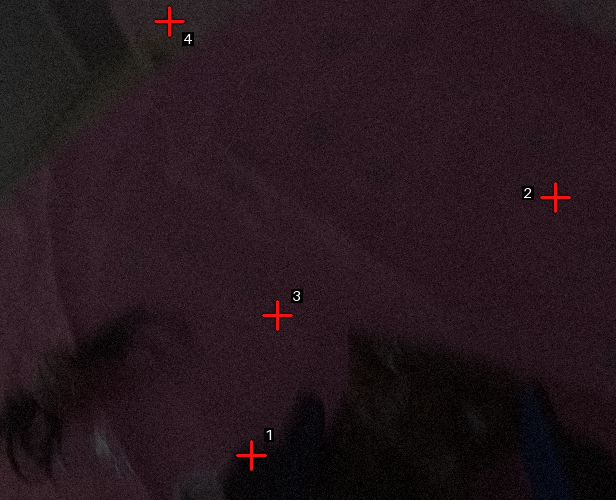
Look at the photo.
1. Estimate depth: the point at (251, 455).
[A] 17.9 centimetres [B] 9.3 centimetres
[B]
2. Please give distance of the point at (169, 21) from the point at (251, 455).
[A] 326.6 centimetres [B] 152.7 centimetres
[B]
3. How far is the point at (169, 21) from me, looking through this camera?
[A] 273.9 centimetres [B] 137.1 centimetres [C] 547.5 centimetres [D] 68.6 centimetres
[B]
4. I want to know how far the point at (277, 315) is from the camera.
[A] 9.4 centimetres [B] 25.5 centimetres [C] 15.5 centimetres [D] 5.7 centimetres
[C]
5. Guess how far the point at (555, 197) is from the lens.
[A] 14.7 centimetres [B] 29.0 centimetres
[A]
